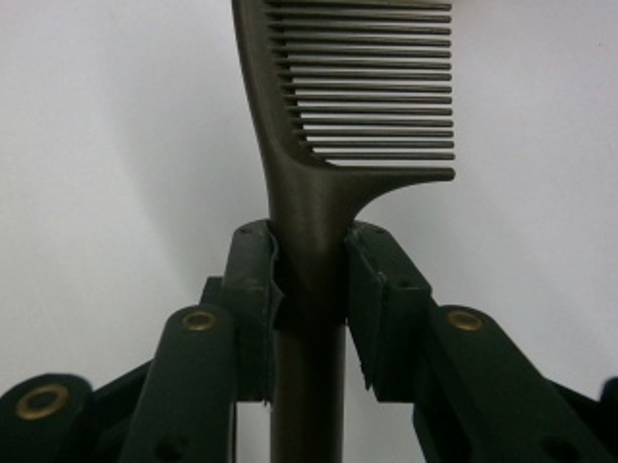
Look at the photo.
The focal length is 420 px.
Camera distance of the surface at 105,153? 17.4 centimeters.
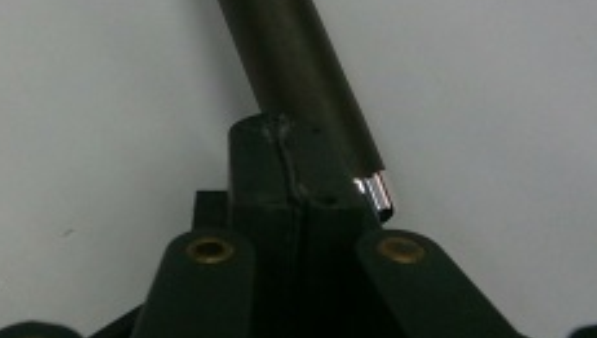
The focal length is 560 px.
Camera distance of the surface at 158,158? 11.9 centimeters.
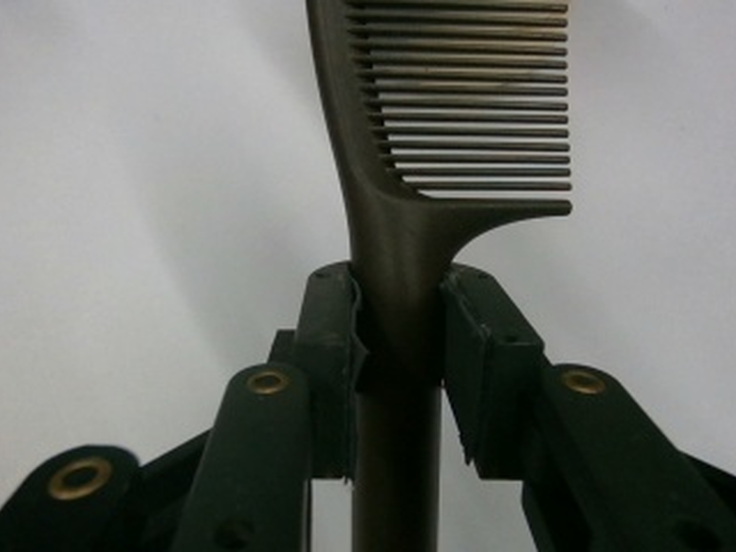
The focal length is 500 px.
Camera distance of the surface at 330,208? 20.4 centimeters.
